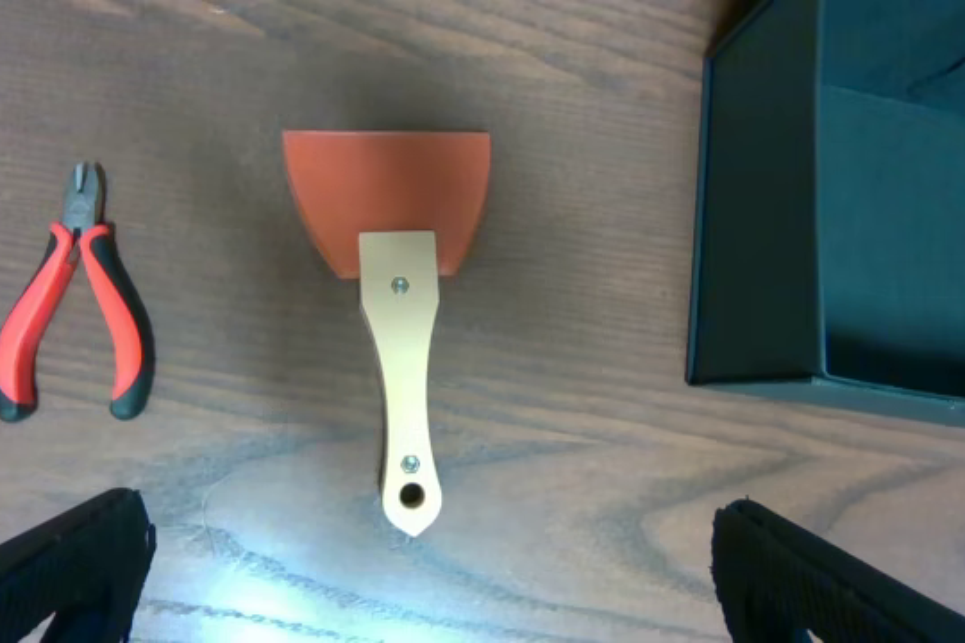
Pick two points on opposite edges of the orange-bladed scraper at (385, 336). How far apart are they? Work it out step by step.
True size ~ 16.6 cm
Edge pixels: (384, 506), (387, 132)
Size in the image = sqrt((387 - 384)**2 + (506 - 132)**2) = 374 px
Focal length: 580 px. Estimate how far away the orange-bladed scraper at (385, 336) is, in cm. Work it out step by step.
Distance = focal length * true size / size in the image = 580 * 16.6 / 374 = 25.7 cm
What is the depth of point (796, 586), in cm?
7.4
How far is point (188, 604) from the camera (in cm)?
23.5
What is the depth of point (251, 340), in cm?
25.4
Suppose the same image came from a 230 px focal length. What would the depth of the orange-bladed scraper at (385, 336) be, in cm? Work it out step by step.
Distance = focal length * true size / size in the image = 230 * 16.6 / 374 = 10.2 cm
